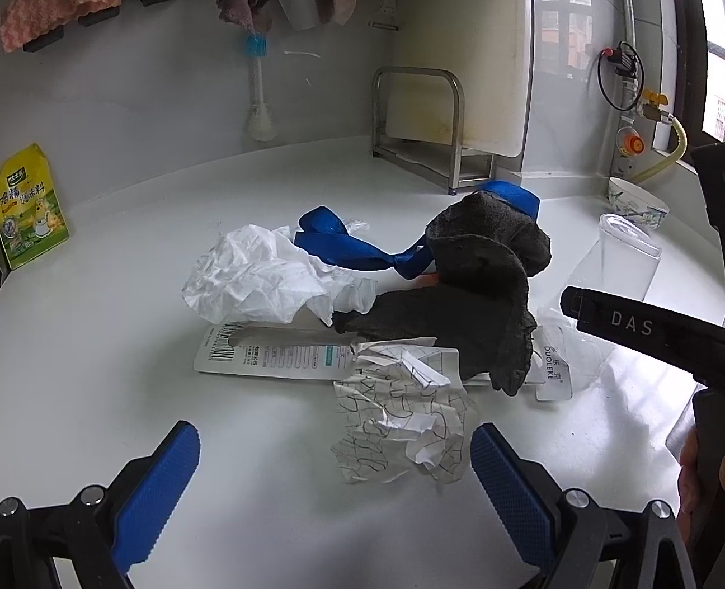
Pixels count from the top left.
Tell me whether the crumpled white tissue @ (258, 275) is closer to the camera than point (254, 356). yes
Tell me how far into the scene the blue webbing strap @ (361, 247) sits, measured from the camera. 20.4 centimeters
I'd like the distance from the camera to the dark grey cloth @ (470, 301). 17.8 centimeters
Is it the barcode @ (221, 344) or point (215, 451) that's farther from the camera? the barcode @ (221, 344)
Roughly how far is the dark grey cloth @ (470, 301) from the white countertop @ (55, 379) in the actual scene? 29.8 centimeters
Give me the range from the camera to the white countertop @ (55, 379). 17.8 centimeters
